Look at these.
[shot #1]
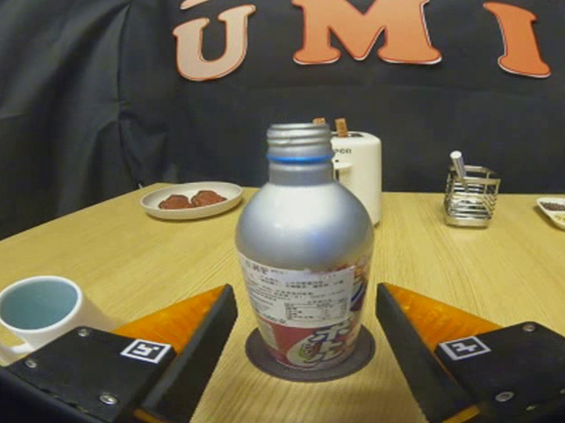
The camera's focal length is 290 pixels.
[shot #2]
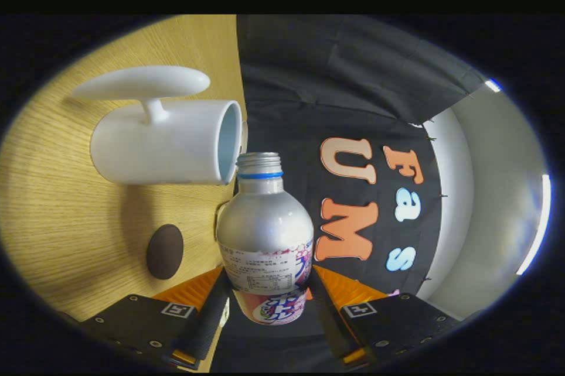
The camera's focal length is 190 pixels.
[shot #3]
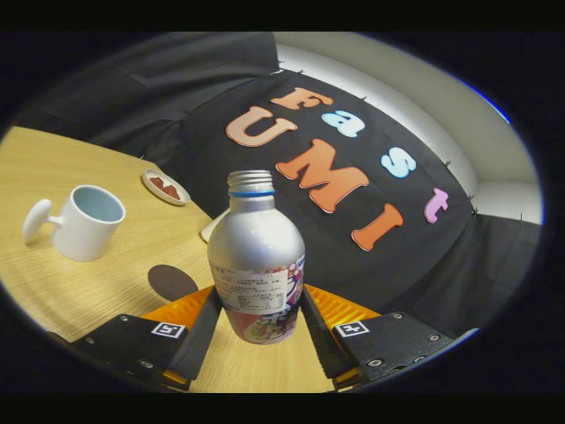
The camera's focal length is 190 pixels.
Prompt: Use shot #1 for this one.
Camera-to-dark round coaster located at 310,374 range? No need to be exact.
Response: about 6 inches

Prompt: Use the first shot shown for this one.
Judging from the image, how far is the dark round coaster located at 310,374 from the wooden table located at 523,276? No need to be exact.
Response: about 10 inches

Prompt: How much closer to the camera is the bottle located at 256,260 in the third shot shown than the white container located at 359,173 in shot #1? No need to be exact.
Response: 12 inches

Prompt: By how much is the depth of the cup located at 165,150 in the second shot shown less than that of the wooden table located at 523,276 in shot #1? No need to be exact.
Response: 6 inches

